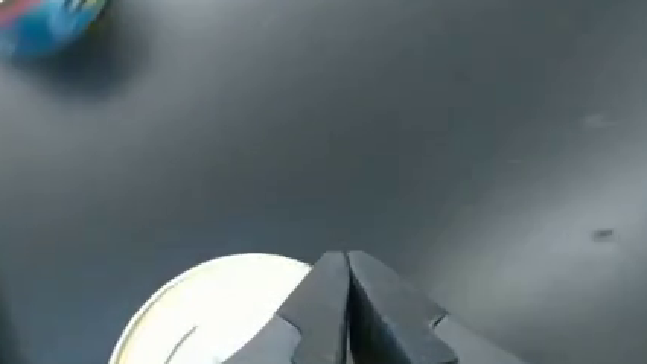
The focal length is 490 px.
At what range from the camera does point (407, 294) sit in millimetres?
83

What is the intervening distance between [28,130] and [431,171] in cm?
17.9

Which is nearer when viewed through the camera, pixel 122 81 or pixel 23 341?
pixel 23 341

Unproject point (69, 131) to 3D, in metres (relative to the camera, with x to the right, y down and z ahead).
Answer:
(-0.114, -0.022, 0.216)

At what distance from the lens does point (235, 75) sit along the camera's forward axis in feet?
0.713

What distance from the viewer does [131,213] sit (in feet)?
0.672

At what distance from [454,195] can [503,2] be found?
9.0 cm

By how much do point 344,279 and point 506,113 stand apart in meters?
0.144

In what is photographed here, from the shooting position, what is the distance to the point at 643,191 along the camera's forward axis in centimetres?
19.5

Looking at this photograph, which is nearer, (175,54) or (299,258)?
(299,258)

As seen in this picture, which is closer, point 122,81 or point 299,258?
point 299,258

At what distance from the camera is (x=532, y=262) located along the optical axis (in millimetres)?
190

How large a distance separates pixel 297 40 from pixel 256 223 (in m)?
0.083

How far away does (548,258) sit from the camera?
0.191 metres

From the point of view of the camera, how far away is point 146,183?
8.17 inches

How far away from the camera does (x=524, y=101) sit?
20.6 cm

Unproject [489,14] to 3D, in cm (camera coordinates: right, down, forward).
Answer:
(7.1, -7.2, 21.7)
